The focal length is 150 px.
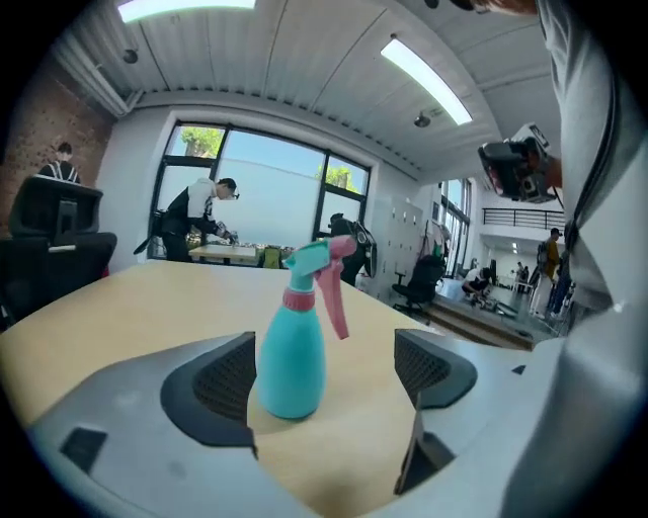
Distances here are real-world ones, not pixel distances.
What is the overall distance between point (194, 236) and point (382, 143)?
136.01 inches

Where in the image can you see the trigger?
(336,309)

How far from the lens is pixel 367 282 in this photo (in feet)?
8.20

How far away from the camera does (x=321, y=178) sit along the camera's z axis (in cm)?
249.8

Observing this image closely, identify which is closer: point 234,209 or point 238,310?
point 238,310

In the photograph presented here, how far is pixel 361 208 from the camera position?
2.91 meters

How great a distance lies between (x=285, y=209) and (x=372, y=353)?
2.44 meters

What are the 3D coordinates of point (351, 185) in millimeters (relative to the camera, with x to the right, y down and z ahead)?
(483, -1401, 2773)

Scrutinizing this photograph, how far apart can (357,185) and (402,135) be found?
48.09 inches

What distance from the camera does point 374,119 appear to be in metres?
1.79

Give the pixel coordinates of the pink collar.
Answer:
[300, 297]

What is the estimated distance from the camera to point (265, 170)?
84.56 inches

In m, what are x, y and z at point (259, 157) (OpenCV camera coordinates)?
(-1.063, -1.606, 2.066)

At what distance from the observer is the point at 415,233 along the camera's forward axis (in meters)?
2.61

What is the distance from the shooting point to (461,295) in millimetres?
2717

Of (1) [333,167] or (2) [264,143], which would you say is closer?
(2) [264,143]

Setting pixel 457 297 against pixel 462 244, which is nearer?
pixel 457 297

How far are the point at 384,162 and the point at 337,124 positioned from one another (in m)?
1.16

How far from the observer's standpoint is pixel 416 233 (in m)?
2.62
